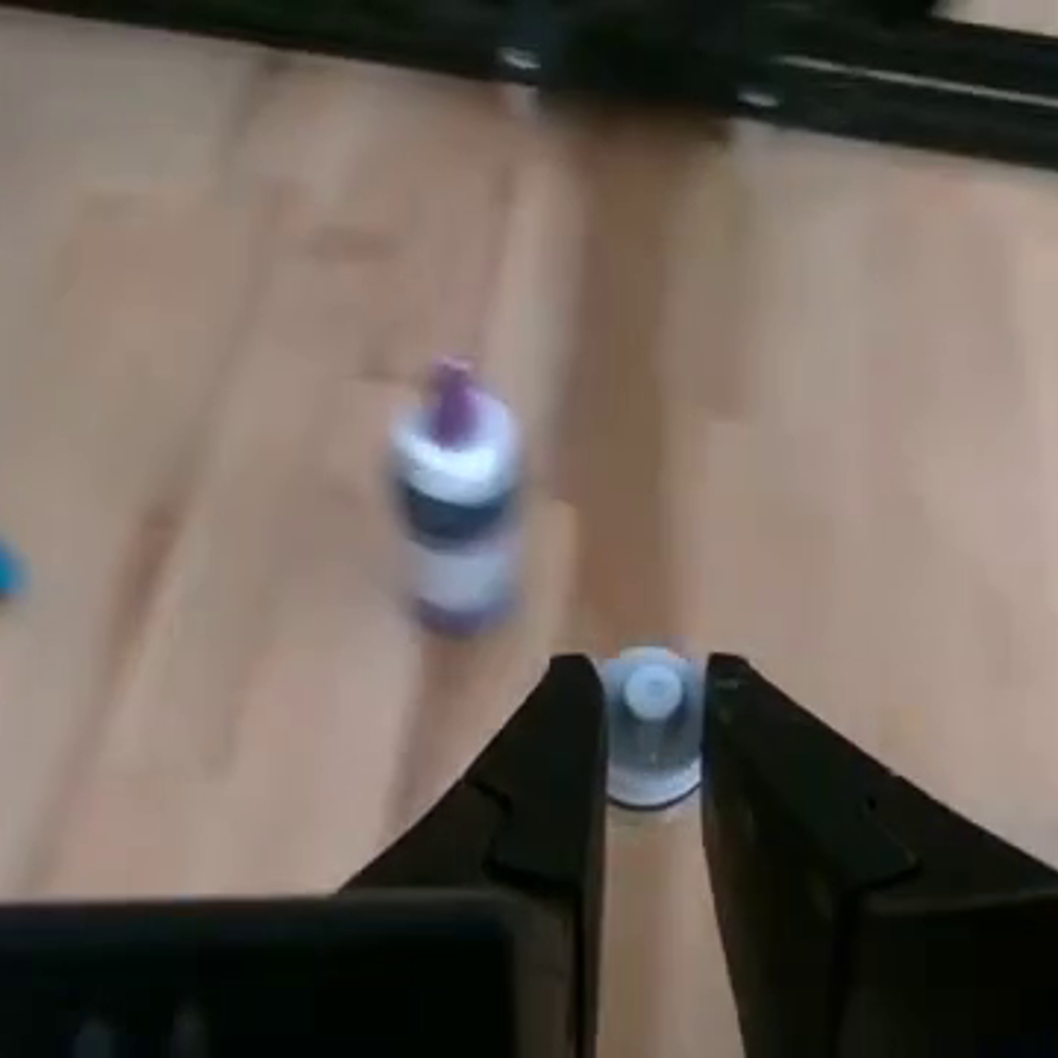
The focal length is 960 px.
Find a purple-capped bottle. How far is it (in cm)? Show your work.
Position in the image: (454, 436)
Edge pixels: (401, 498), (518, 498)
Size in pixels = 518 - 401 = 117 px
Physical size ≈ 3.1 cm
Depth = focal length * physical size / size in pixels = 960 * 3.1 / 117 = 25.4 cm
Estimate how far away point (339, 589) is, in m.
0.315
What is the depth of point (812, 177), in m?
0.430
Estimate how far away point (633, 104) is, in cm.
44.2
